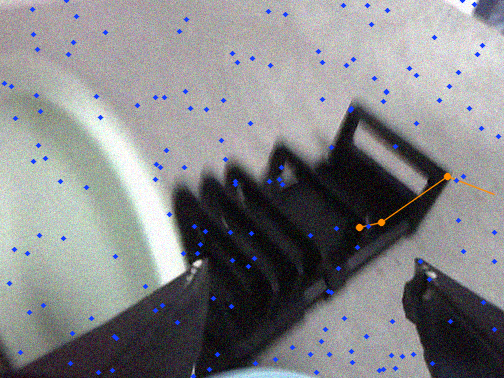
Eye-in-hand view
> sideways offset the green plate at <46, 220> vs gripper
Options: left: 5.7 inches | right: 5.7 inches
left: 5.7 inches
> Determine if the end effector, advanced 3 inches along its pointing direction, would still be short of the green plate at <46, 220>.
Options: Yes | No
Yes
